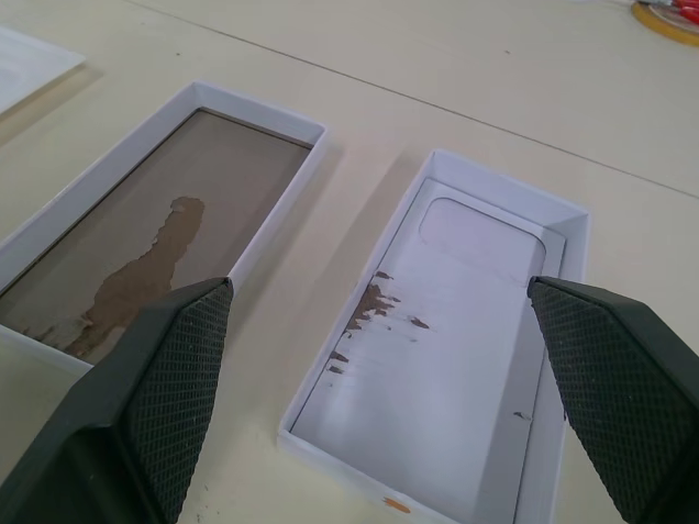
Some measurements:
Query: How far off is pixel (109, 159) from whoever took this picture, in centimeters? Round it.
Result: 22
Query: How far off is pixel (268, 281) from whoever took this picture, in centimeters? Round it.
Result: 20
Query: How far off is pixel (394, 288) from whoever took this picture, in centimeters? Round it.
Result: 20
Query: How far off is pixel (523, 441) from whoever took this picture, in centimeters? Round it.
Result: 17
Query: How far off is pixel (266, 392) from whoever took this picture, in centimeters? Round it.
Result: 17
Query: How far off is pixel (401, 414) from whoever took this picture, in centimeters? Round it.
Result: 17
